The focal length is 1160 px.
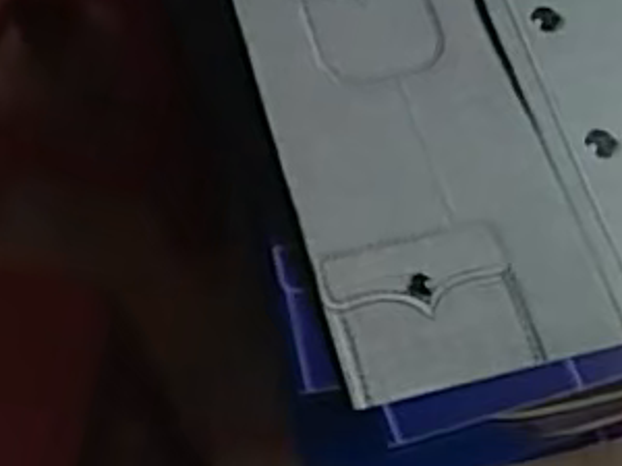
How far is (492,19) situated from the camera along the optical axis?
542 mm

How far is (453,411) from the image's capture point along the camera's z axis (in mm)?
451

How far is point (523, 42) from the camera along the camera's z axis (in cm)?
53.5

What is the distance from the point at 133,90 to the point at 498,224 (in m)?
0.99

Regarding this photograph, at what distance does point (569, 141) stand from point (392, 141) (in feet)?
0.26

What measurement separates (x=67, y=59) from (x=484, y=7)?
1005mm

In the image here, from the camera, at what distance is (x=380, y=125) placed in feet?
1.71

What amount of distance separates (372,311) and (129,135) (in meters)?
1.04

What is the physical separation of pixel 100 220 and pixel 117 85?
206 millimetres

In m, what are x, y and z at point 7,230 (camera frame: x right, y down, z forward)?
(-0.408, -0.004, 1.566)

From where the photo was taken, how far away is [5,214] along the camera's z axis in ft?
5.11

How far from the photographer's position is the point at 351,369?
0.45m

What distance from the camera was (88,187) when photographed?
4.991 feet

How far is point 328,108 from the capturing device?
1.725 ft

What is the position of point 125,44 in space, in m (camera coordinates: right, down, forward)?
(-0.222, -0.227, 1.377)

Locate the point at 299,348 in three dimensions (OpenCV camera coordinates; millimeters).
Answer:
(-4, 46, 470)

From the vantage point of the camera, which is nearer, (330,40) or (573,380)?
(573,380)

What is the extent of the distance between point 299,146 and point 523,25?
0.402ft

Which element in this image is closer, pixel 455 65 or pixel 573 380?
pixel 573 380

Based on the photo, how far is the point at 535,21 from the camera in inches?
21.08
